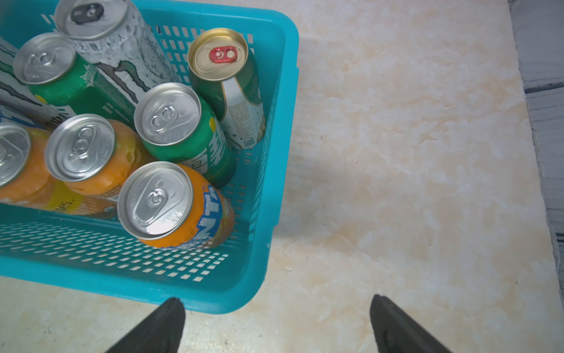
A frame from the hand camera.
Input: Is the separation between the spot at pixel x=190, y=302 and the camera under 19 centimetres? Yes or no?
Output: yes
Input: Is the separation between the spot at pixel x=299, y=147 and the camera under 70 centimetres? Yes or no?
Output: yes
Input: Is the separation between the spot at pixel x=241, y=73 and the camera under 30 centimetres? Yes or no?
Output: yes
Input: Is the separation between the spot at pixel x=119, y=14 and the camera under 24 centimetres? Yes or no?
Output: yes
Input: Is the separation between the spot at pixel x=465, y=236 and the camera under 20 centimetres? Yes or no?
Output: no
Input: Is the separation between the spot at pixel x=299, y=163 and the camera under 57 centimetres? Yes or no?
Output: yes
